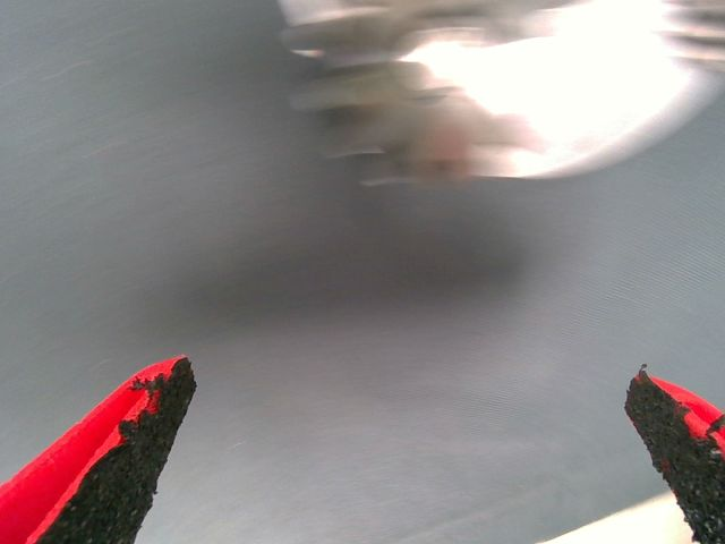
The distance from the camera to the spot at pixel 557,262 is sixteen centimetres.
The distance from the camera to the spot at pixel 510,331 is seventeen centimetres.
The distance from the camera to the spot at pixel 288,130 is eleven centimetres.
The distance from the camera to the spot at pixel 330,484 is nineteen centimetres.
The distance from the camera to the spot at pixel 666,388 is nine centimetres.
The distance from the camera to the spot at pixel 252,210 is twelve centimetres.
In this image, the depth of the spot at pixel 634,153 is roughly fourteen centimetres.
